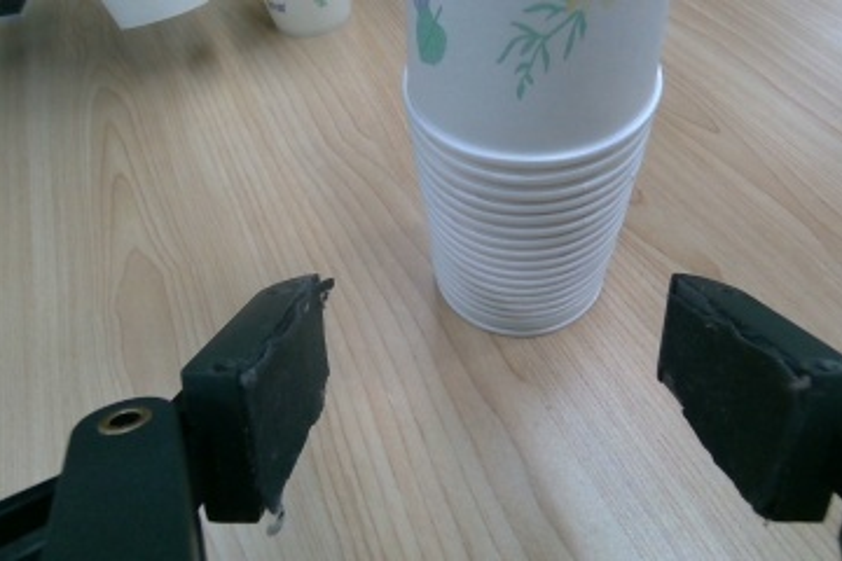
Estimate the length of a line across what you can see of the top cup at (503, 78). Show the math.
Physical span: about 6.1 cm
Endpoints: (408, 78), (656, 78)
Span in the image = 656 - 408 = 248 px
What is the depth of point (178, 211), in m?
0.26
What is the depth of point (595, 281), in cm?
19.3
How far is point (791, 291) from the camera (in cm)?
20.5
